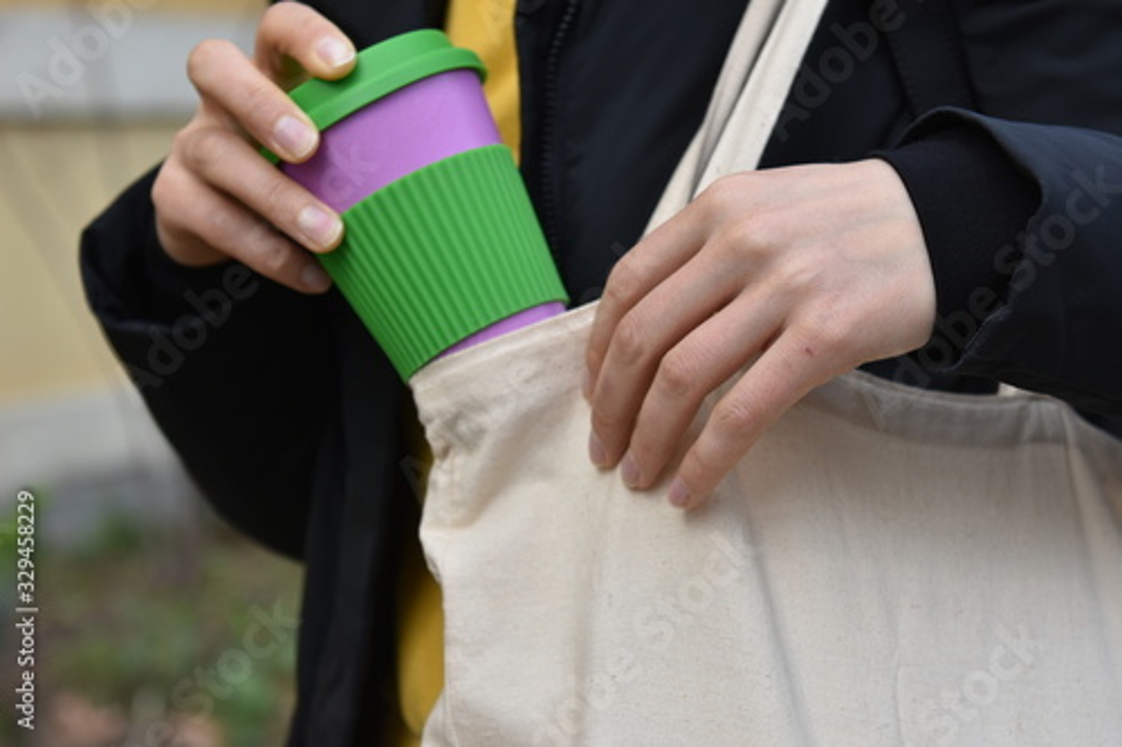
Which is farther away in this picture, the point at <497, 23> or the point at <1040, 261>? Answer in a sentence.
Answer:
When the point at <497, 23> and the point at <1040, 261> are compared by camera distance, the farther is the point at <497, 23>.
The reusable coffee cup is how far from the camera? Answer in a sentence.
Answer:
The image puts the reusable coffee cup at a depth of 79.2 cm.
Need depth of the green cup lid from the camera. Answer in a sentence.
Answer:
Looking through the camera, the green cup lid is about 79.2 cm away.
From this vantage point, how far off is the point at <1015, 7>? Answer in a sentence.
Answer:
The camera is separated from the point at <1015, 7> by 75.9 cm.
